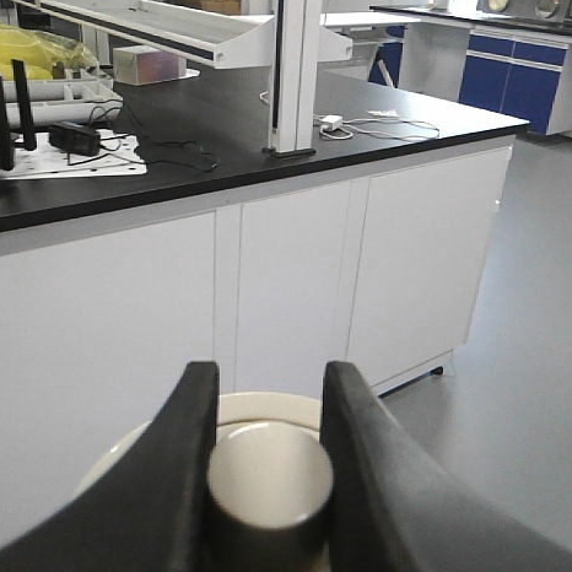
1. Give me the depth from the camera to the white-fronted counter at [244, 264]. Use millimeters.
roughly 1231 mm
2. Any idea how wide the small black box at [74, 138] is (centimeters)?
roughly 5.7 cm
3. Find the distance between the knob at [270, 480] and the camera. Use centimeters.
roughly 9.3 cm
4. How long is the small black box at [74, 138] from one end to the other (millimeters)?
roughly 101 mm
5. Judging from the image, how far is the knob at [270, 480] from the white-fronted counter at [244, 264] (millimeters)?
roughly 1140 mm
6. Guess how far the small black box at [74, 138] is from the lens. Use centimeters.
roughly 113.2 cm
